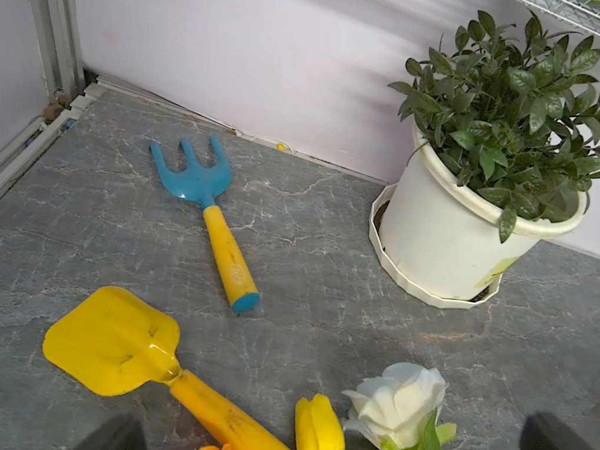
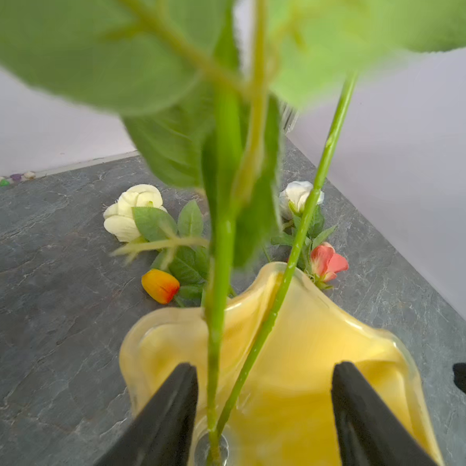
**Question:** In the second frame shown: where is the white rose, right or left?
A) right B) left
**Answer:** B

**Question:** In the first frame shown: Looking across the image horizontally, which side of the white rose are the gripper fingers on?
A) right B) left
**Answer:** B

